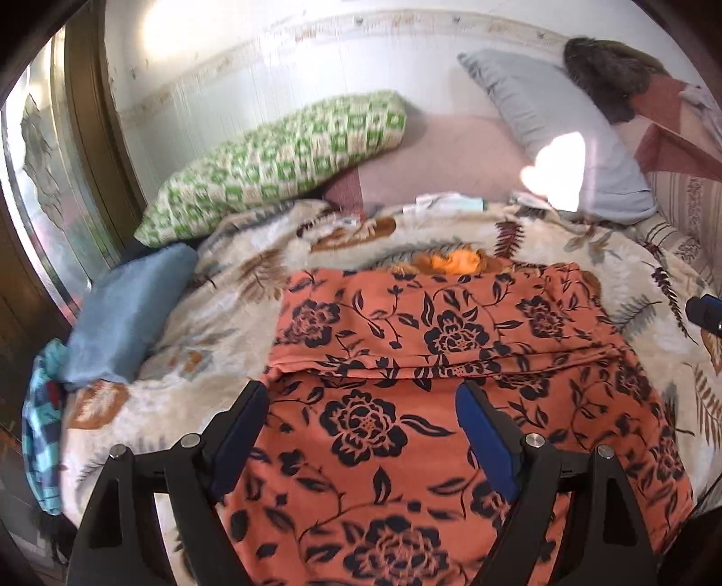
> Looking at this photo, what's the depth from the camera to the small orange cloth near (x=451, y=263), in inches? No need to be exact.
15
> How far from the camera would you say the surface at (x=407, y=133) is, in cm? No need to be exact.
55
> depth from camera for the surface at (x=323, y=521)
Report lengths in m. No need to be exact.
0.17
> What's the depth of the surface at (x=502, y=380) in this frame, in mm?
255
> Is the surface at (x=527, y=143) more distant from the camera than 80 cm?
No
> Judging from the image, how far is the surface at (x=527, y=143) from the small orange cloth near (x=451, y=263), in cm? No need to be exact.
41
